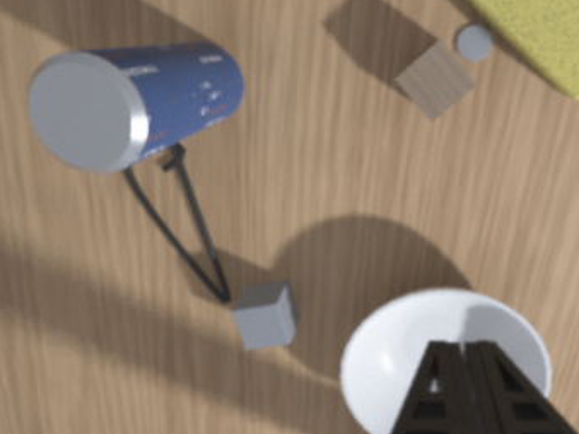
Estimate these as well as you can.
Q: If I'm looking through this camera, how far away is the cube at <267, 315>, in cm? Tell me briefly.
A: It's about 35.8 cm away.
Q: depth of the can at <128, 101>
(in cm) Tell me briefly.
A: Looks like 21.1 cm.
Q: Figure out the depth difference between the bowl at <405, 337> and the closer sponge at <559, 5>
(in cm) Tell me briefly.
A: Estimated 14.1 cm.
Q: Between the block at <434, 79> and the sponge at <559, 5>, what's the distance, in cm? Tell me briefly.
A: About 7.9 cm.
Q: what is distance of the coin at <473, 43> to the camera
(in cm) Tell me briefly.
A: Depth: 28.1 cm.
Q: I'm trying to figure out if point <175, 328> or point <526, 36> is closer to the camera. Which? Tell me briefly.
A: Closer: point <526, 36>
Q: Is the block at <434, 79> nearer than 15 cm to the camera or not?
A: nope
